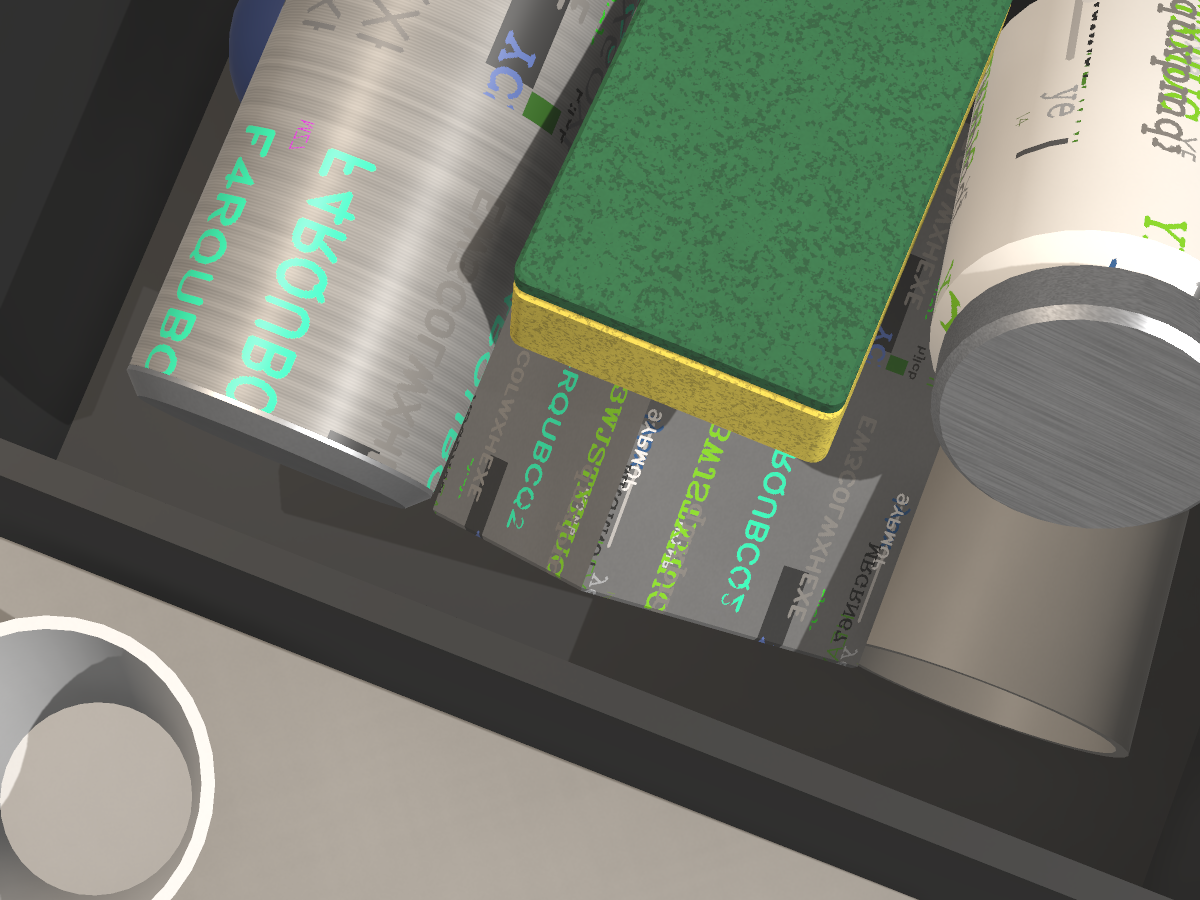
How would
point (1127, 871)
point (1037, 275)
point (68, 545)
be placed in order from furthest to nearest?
point (1127, 871) → point (68, 545) → point (1037, 275)

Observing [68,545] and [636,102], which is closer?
[636,102]

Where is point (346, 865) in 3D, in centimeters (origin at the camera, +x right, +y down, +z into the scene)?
(-6.2, 10.2, 71.4)

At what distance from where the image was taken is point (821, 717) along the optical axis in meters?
0.718

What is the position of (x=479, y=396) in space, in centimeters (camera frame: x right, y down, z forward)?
(-2.7, -1.2, 66.1)

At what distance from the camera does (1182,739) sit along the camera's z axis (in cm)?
71.8

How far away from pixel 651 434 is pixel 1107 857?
0.600ft

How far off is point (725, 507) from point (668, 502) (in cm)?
1.5

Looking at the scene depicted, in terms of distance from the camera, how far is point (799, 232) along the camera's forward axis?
555mm

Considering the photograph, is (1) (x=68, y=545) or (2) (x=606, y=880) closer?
(1) (x=68, y=545)

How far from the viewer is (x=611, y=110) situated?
562 millimetres

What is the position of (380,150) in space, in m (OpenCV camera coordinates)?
(-0.042, -0.057, 0.558)

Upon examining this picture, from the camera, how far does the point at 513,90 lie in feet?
1.856

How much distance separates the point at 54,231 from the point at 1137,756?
291mm

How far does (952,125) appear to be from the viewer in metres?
0.566

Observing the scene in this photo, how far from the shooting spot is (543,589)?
72.2cm

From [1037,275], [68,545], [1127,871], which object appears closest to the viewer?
[1037,275]

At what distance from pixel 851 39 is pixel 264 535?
22.6cm

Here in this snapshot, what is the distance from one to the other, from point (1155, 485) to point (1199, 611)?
163mm

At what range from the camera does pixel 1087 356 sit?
54.8 centimetres

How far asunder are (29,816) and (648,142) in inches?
10.20

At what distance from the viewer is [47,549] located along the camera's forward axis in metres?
0.696

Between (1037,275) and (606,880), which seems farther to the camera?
(606,880)
